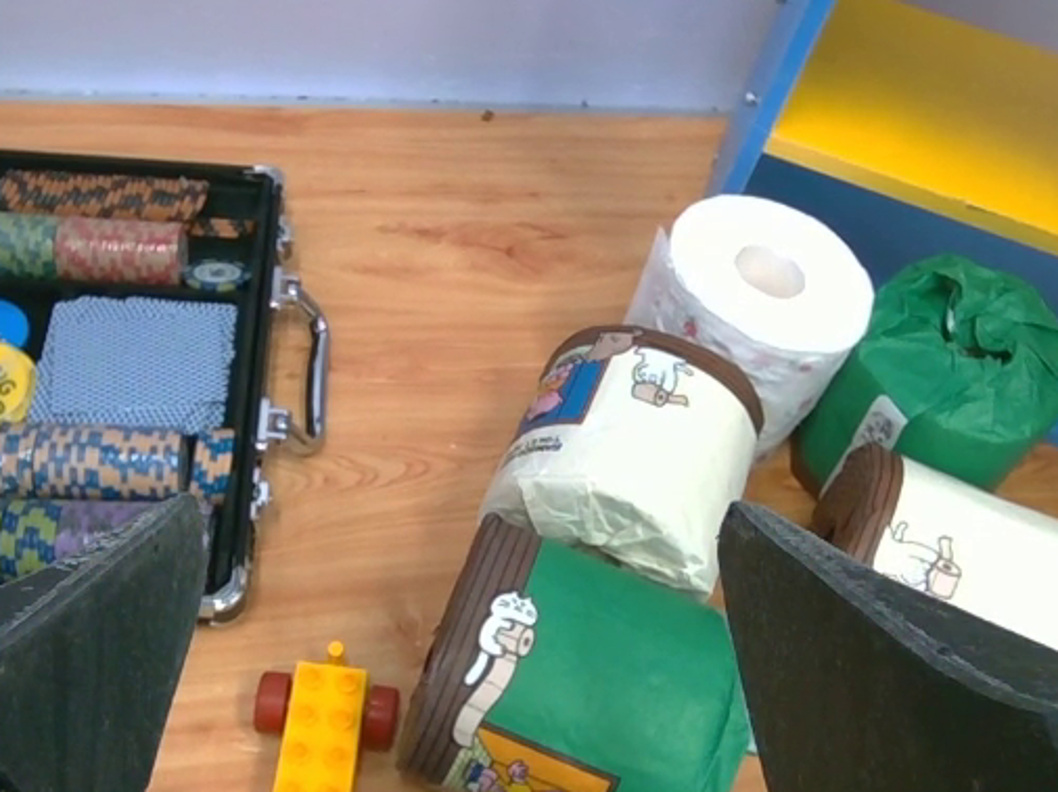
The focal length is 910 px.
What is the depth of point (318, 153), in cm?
64.7
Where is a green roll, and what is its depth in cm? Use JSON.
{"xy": [960, 373], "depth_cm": 43.3}
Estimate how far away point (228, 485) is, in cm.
43.6
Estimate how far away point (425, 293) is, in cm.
58.0
